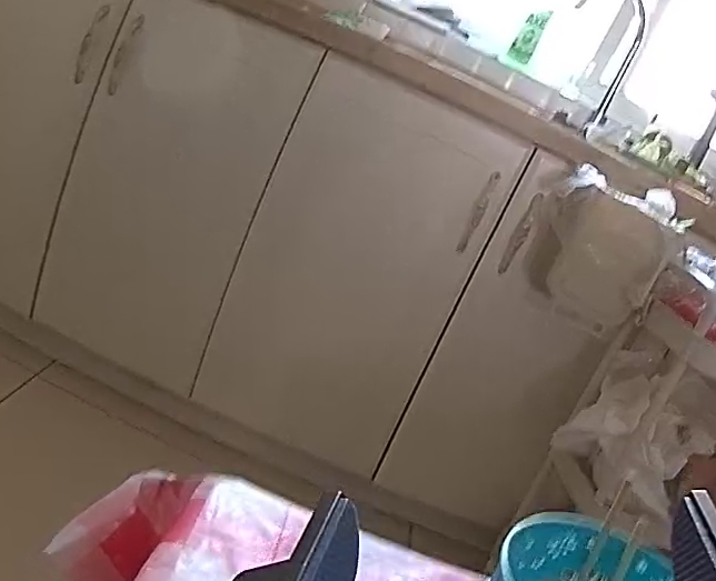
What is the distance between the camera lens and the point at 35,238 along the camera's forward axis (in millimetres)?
1209

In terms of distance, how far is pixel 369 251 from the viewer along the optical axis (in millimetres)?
1132

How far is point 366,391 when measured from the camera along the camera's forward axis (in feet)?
3.930

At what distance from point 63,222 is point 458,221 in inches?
28.40

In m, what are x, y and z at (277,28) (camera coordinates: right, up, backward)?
(-0.145, 0.423, -1.058)

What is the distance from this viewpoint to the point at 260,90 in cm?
108.8

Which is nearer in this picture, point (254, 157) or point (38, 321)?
point (254, 157)

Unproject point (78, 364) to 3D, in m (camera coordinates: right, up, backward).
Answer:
(-0.560, -0.136, -1.274)

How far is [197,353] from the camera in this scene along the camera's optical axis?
1.226 metres

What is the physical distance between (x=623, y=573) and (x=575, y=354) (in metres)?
0.834

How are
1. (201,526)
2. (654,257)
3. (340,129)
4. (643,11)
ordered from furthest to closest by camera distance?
(643,11) → (340,129) → (654,257) → (201,526)

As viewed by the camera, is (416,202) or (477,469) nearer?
(416,202)

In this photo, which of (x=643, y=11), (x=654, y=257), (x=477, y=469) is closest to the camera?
(x=654, y=257)

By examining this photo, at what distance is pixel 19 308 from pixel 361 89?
0.789 metres

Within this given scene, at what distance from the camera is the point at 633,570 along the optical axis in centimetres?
32.3

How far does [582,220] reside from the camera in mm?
951

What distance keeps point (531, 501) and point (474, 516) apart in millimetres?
169

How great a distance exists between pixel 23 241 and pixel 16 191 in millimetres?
96

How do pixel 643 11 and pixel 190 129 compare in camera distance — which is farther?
pixel 643 11

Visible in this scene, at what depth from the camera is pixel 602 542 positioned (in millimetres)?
327

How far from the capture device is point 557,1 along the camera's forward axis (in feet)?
5.098

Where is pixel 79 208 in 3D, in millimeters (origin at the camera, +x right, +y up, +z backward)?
(-516, 152, -1180)

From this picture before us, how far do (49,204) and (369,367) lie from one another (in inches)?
26.43
